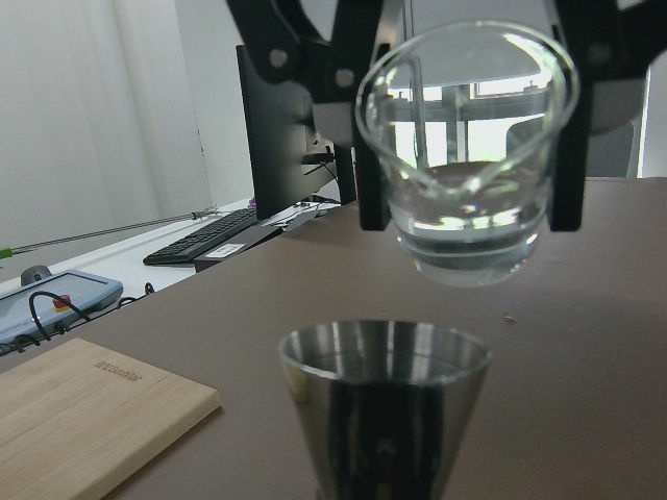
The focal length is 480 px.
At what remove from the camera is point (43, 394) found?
46.0cm

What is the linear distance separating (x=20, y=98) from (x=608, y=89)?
2815mm

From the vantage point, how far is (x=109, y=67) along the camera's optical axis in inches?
93.02

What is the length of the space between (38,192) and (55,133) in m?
0.316

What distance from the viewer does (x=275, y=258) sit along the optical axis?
816mm

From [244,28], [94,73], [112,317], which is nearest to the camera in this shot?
[244,28]

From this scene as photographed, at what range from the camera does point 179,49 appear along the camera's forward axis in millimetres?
2229

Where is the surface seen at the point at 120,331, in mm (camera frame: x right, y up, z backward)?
(-269, -99, -609)

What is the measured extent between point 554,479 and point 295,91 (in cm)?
90.4

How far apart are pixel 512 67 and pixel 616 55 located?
0.023m

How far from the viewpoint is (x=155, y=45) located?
2.284 meters

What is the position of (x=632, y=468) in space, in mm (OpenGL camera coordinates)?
(200, -145, -323)

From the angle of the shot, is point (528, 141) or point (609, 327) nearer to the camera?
point (528, 141)

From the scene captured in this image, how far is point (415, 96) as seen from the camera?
11.6cm

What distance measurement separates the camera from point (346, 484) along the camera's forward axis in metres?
0.120

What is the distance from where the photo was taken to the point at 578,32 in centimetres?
10.9

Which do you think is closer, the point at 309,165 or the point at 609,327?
the point at 609,327

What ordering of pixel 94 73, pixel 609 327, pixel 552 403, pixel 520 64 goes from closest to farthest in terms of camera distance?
1. pixel 520 64
2. pixel 552 403
3. pixel 609 327
4. pixel 94 73

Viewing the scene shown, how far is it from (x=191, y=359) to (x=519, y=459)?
13.40 inches

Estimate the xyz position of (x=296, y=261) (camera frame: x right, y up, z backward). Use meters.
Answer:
(-0.061, -0.015, -0.788)

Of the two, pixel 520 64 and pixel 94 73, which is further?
pixel 94 73

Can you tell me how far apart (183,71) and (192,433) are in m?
2.181

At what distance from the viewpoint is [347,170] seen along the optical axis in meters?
1.139
